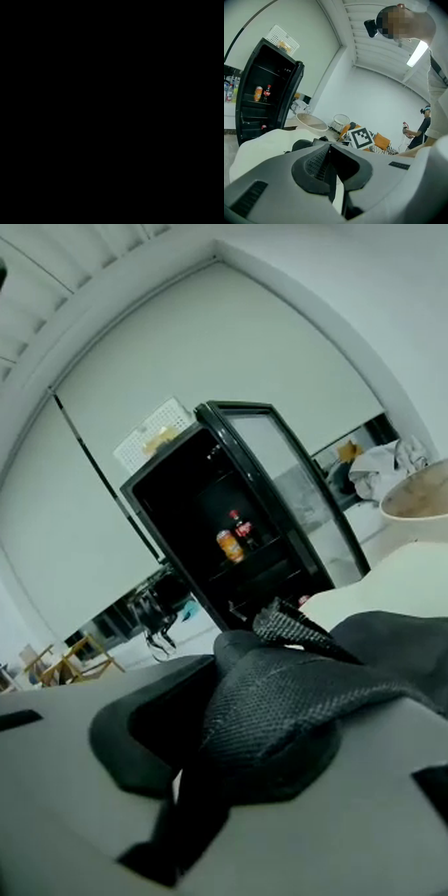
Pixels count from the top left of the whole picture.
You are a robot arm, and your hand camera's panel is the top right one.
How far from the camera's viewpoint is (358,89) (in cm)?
230.0

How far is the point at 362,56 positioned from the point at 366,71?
1.859ft

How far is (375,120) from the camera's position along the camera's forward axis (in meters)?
2.095

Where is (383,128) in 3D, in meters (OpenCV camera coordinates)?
(1.638, 0.554, 1.993)

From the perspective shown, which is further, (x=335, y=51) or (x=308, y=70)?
(x=335, y=51)

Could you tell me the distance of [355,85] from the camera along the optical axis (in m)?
2.330

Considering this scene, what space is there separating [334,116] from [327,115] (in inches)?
10.04

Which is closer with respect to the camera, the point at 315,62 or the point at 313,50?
the point at 313,50

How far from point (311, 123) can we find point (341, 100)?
4.718 ft

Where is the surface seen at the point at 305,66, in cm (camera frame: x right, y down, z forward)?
(-56.4, -85.8, 101.9)

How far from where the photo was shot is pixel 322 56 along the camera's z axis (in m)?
1.218

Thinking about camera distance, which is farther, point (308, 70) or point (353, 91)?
point (353, 91)

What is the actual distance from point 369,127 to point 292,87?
92.89 inches

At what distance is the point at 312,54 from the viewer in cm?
100.1

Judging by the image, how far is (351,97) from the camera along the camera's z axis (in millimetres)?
2355

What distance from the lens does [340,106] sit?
2445 millimetres

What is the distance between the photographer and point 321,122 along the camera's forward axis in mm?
1360
